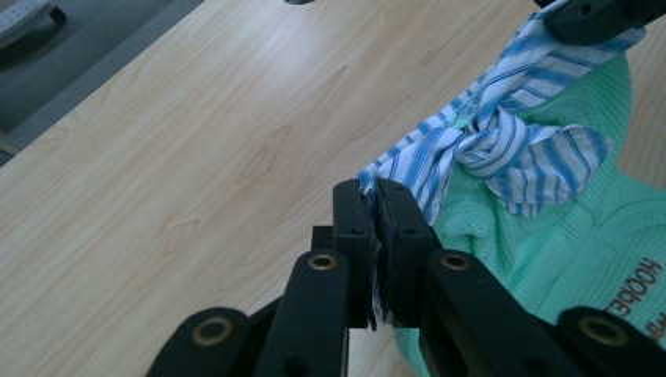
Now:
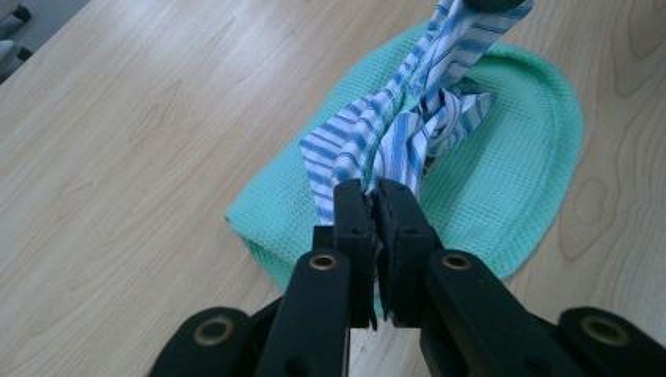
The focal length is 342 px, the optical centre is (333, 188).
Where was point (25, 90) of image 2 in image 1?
[122, 101]
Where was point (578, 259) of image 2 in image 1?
out of view
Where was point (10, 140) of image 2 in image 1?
[109, 155]
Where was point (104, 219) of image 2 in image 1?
[214, 263]
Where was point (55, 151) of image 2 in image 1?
[158, 177]
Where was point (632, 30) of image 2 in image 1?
out of view
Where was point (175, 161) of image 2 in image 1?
[288, 214]
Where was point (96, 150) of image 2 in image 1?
[202, 184]
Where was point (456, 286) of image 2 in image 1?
on the gripper
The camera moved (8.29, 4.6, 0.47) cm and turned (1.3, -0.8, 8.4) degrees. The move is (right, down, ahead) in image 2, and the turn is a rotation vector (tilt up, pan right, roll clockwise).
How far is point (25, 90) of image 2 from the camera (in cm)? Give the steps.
Same point in image 1: (122, 101)
Lens distortion: small
Corrected for the turn = (122, 101) rotated by (-1.3, 0.8, -8.4) degrees = (120, 141)
Shift in x = 120 − 25 = 95 px
Pixels from centre = 120 − 333 = -213 px
Depth = (focal length × move right − pixels from centre × move ahead) / shift = (342 × 8.29 − (-213) × 0.47) / 95 = (2835.18 − (-100.11)) / 95 = 2935.29 / 95 = 30.9 cm
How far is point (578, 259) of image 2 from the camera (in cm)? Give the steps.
Same point in image 1: out of view, so can't triangulate
Estimated depth ≈ 15.2 cm
